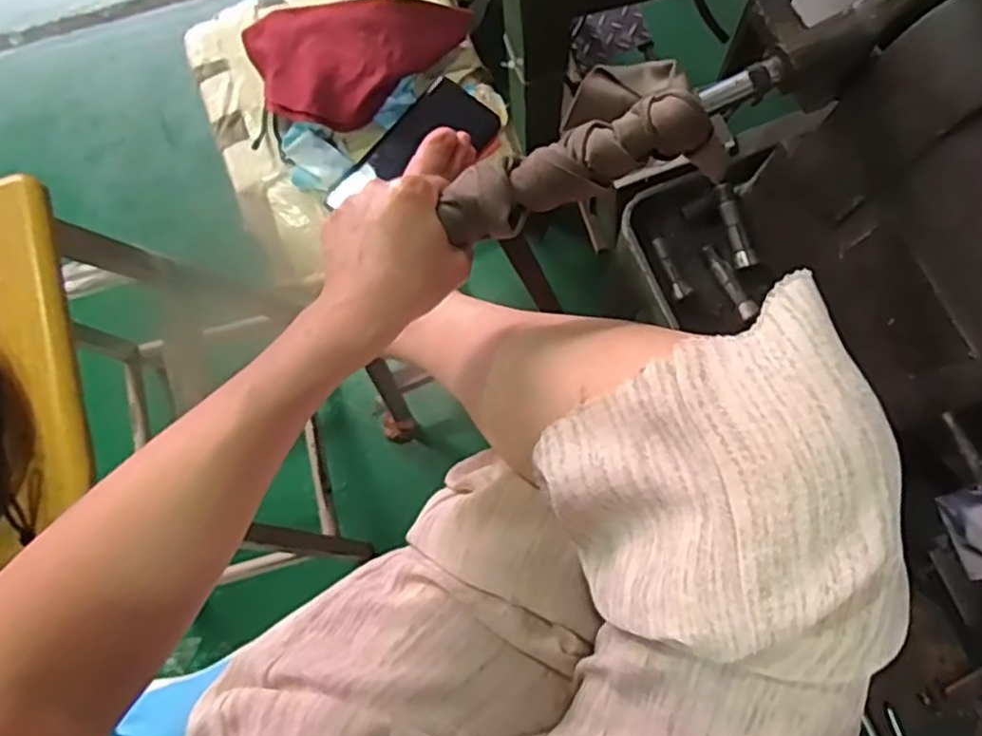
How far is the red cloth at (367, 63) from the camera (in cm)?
65.7
